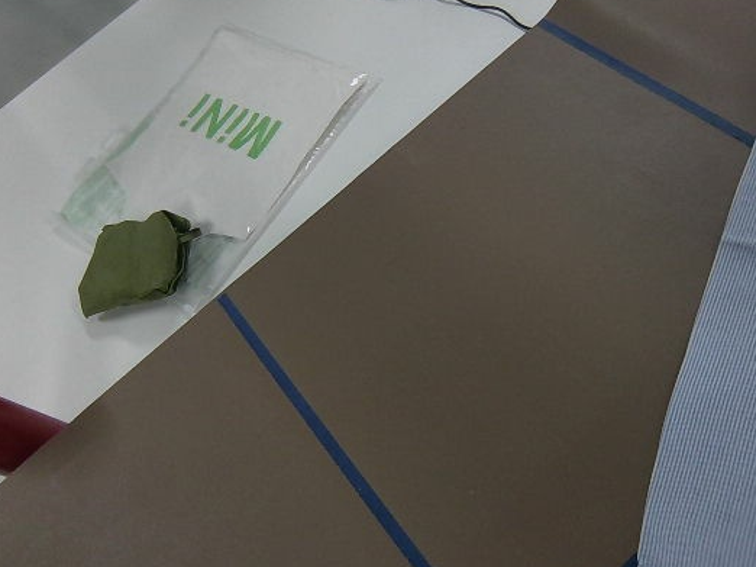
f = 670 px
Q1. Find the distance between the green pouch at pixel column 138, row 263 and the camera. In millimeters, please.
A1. 737

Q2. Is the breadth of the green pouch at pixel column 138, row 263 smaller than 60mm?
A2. no

